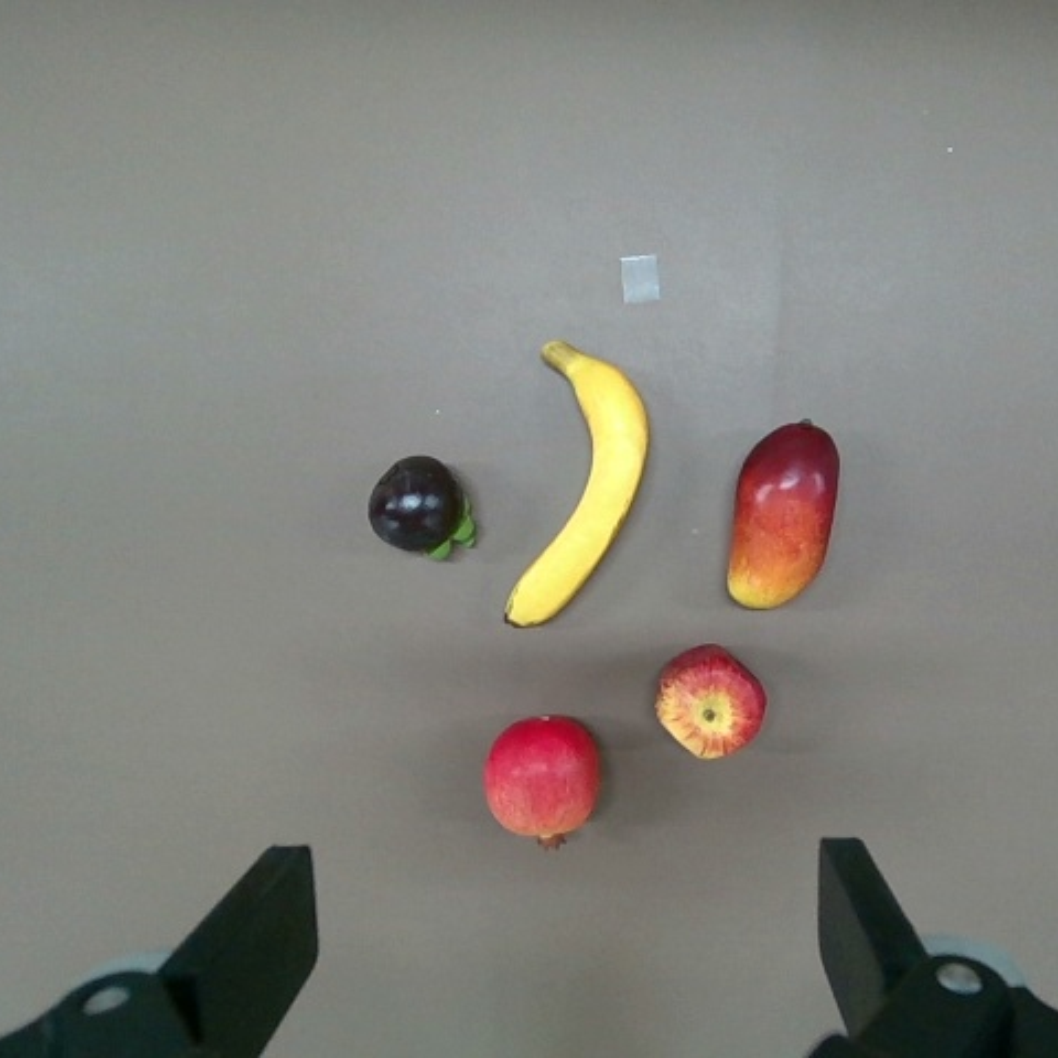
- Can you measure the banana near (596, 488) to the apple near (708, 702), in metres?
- ~0.152 m
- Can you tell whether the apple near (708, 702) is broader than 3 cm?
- yep
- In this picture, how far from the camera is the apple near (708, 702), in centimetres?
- ~53.2 cm
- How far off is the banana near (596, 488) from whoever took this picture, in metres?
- ~0.548 m
